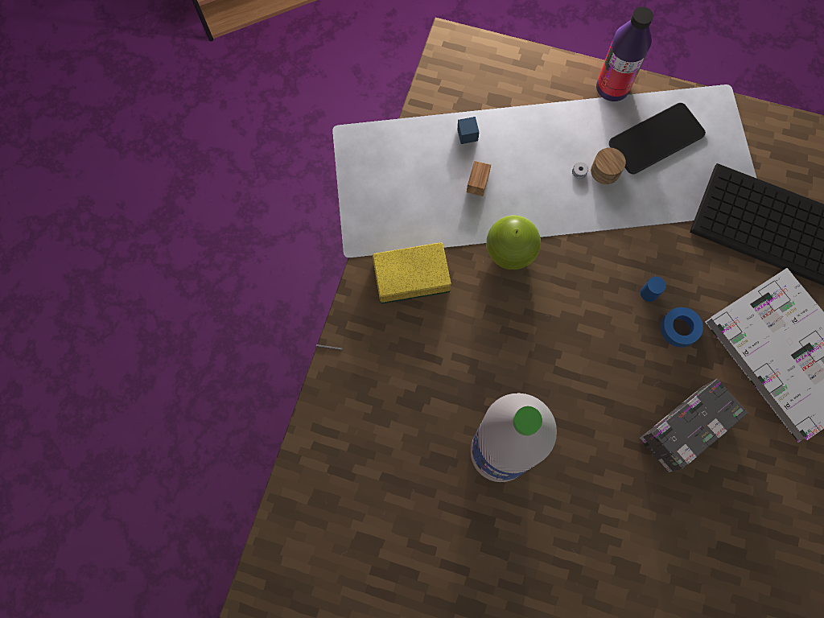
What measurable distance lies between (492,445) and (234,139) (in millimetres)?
1587

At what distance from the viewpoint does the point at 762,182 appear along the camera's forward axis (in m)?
1.209

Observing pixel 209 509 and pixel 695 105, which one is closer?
pixel 695 105

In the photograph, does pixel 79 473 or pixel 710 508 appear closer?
pixel 710 508

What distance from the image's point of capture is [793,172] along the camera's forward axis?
1.231 meters

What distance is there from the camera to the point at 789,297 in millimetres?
1141

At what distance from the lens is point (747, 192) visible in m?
1.201

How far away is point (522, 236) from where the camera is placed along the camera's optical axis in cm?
112.0

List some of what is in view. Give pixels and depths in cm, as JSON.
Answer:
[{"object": "box", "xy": [693, 426], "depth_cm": 104.3}, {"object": "cylinder", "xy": [607, 166], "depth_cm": 119.9}]

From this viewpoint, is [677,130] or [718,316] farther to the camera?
[677,130]

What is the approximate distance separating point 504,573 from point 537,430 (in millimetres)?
328

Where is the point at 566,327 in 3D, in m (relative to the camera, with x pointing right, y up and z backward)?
(0.241, -0.029, -1.158)

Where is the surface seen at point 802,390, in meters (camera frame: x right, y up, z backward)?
(0.575, -0.120, -1.098)

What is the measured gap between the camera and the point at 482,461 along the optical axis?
0.985m

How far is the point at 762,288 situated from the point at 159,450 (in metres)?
1.468

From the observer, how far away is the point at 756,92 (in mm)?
2199

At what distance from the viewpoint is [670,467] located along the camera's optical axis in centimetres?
106.9

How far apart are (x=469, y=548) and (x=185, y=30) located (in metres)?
1.881
